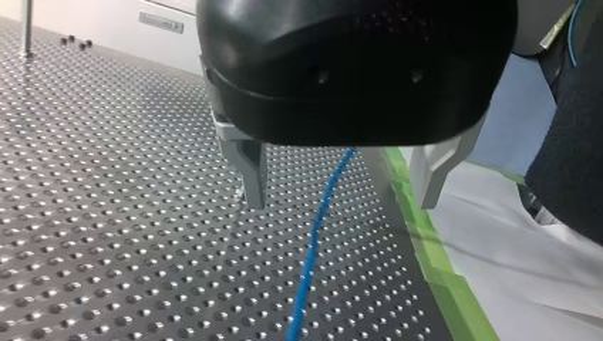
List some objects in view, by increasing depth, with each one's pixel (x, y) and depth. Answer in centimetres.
- green tape: [465, 320], 38.9 cm
- white paper sheet: [532, 282], 51.2 cm
- metal post: [26, 14], 58.5 cm
- white drawer cabinet: [114, 24], 117.1 cm

